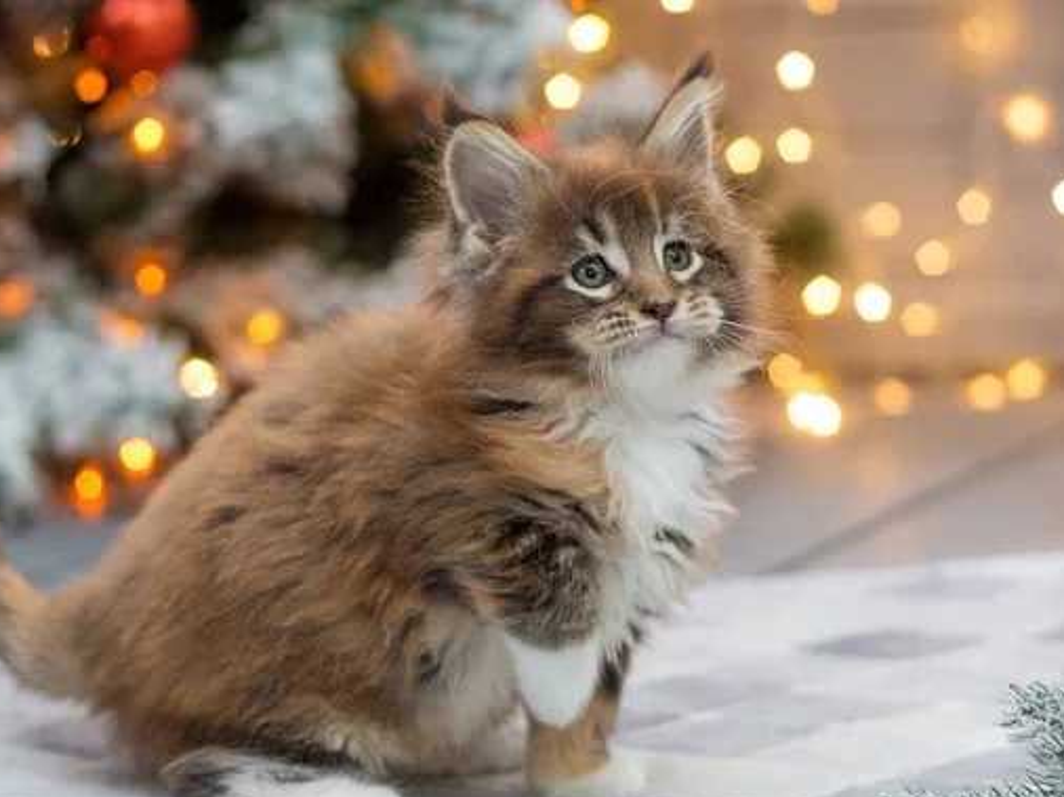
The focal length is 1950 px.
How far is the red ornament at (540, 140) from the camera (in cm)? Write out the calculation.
Opposite edges: (518, 140), (557, 140)
Actual span ≈ 3.8 cm
Apparent span = 557 - 518 = 39 px
Depth = focal length · actual span / apparent span = 1950 · 3.8 / 39 = 190.0 cm
